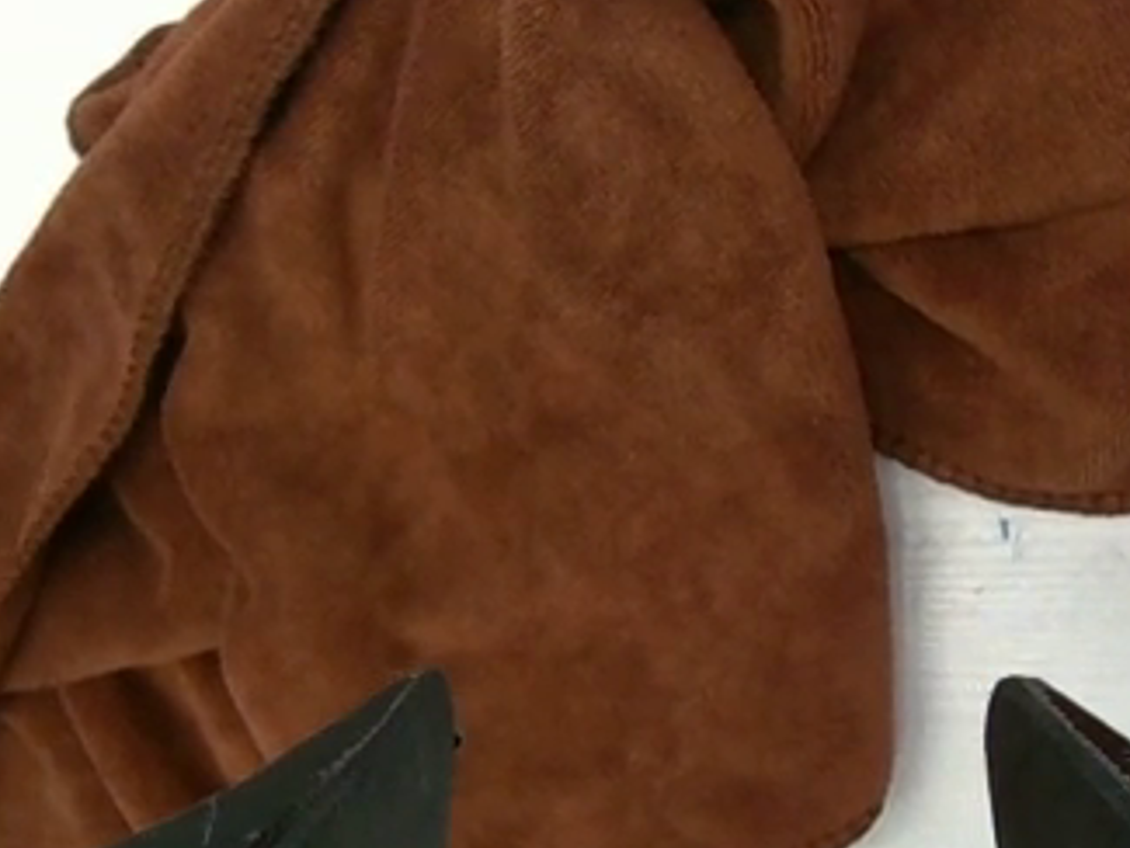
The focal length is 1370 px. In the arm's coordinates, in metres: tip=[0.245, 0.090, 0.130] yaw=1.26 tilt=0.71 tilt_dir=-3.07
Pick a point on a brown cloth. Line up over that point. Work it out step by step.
Brown cloth: at (777, 88)
Where the gripper would land: (918, 507)
Gap right in the picture ≈ -0.019 m
Gap up in the picture ≈ 0.074 m
Picture right, in the arm's axes = (cos(yaw), sin(yaw)) = (cos(1.26), sin(1.26)) = (0.306, 0.952)
Picture up, in the arm's axes = (-sin(yaw), cos(yaw)) = (-0.952, 0.306)
Move = gap right · picture right + gap up · picture up = -0.019 · (0.306, 0.952) + 0.074 · (-0.952, 0.306) = (-0.076, 0.005) m
New position = tip + move = (0.245, 0.090) + (-0.076, 0.005) = (0.169, 0.095) m
Length of the move = √((-0.076)² + 0.005²) = 0.076 m
Lined up before moving (within 0.02 m)? 0.076 ≥ 0.02, so no
